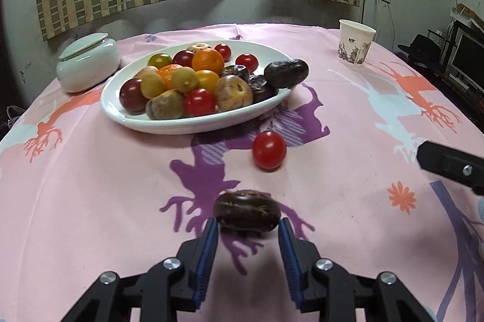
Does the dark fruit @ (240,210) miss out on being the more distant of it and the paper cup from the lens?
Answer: yes
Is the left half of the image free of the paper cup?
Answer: yes
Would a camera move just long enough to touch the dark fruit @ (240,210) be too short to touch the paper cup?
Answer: yes
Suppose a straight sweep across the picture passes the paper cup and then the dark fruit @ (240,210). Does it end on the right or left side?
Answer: left
